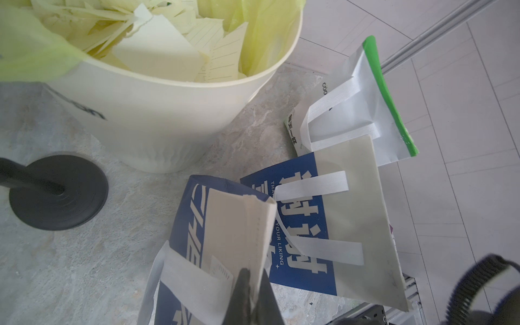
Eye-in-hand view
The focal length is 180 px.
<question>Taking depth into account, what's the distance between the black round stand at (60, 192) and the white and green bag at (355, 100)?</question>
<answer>0.500m</answer>
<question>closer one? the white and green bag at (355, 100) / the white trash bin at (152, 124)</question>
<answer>the white trash bin</answer>
